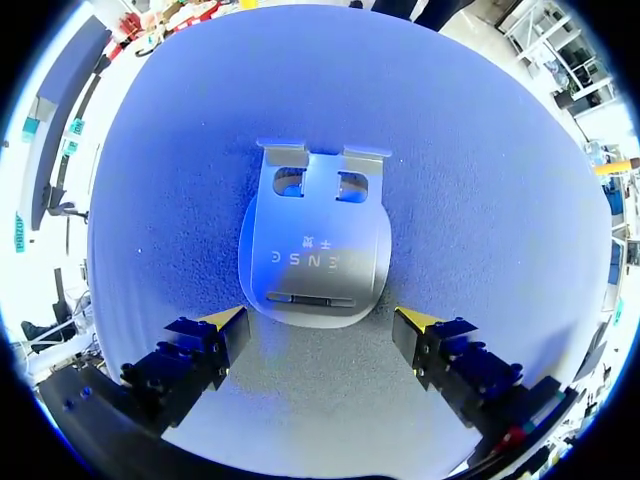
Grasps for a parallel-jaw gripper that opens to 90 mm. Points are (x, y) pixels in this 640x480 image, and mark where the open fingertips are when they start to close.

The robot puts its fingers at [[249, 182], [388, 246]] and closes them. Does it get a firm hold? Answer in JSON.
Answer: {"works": true}

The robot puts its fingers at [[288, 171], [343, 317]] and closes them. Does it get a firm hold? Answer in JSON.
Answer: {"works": false, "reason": "finger_hits_object"}

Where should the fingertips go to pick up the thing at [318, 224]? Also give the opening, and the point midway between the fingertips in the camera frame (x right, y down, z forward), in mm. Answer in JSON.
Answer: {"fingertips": [[241, 232], [391, 242]], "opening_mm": 81, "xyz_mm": [-3, 2, 109]}

